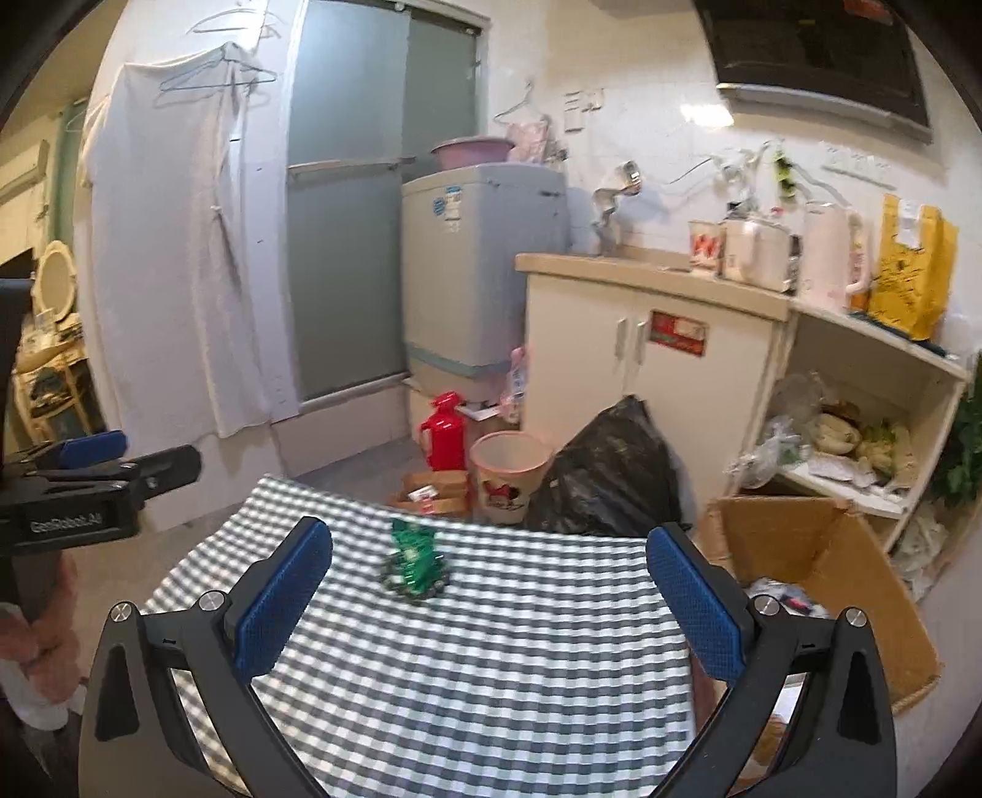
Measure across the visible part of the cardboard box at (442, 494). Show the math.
True span ≈ 18.3 cm
Edges: (397, 494), (468, 494)
Span in the image = 468 - 397 = 71 px
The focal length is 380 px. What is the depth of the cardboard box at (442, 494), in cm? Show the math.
Depth = focal length · true span / span in the image = 380 · 18.3 / 71 = 97.9 cm
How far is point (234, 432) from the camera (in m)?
1.061
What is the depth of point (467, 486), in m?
0.964
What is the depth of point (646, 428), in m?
0.805
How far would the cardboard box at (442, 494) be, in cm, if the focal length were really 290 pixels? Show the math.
Depth = focal length · true span / span in the image = 290 · 18.3 / 71 = 74.7 cm
